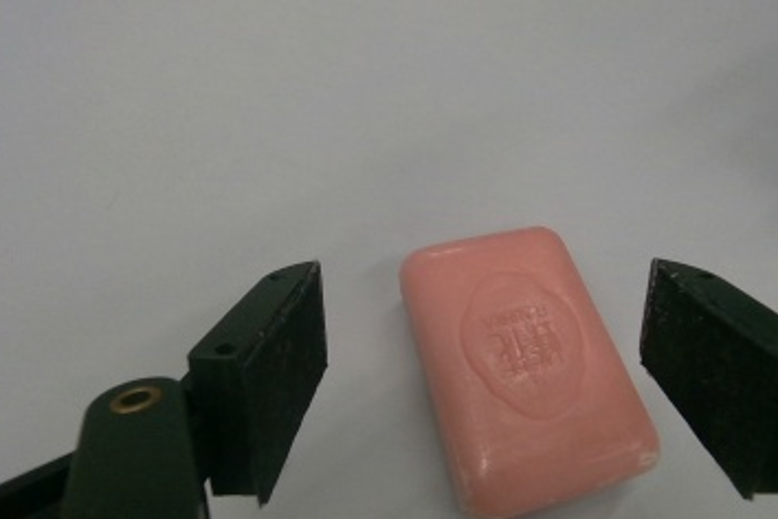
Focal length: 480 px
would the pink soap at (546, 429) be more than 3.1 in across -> No.
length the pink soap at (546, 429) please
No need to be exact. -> 7 cm.
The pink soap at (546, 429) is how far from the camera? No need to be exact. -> 12 cm.
